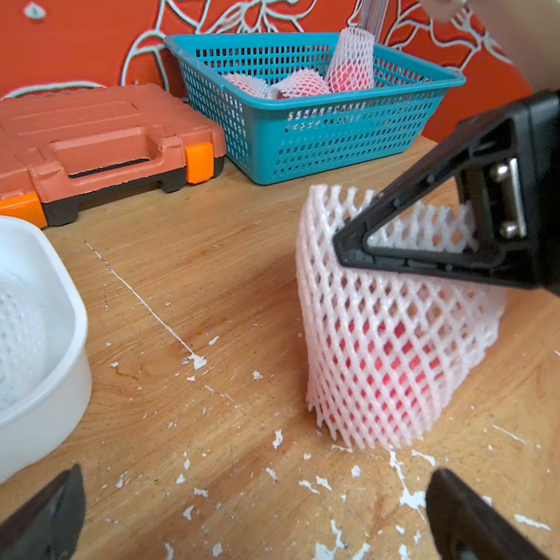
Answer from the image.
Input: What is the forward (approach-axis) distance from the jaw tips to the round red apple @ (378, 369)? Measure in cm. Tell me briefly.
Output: About 8.0 centimeters.
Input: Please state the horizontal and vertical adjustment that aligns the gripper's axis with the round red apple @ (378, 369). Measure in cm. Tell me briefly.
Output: You'd move 6.2 centimeters to the right and 2.7 centimeters down.
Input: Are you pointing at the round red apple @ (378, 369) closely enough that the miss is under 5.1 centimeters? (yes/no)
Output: No.
